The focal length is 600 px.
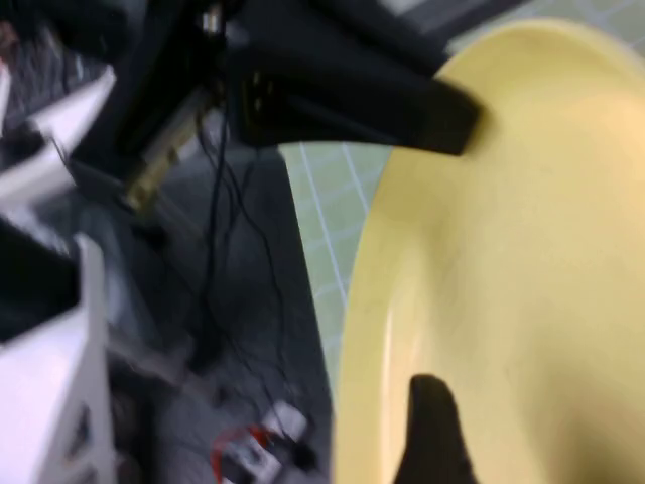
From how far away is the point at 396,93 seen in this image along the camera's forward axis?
16.6cm

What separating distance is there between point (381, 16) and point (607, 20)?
14.03 inches

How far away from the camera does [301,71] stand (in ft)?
0.551

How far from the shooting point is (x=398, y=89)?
6.49 inches

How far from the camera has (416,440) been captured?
8.9cm

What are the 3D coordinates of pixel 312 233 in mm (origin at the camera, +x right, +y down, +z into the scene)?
(0, -12, 462)

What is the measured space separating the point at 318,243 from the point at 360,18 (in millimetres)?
302

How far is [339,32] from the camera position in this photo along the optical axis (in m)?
0.164

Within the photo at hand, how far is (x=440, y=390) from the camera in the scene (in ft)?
0.346

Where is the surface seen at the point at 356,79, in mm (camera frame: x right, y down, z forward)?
(12, -47, 165)

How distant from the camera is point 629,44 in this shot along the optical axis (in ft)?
1.383

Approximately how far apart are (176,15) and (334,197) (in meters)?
0.306

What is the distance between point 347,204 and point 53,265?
0.970 ft

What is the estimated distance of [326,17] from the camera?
16.4 cm

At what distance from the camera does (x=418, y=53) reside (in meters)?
0.164

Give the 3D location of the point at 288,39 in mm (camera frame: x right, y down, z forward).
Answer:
(-7, -57, 164)

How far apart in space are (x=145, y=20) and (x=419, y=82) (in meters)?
0.077

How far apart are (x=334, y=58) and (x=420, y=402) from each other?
10.1 centimetres
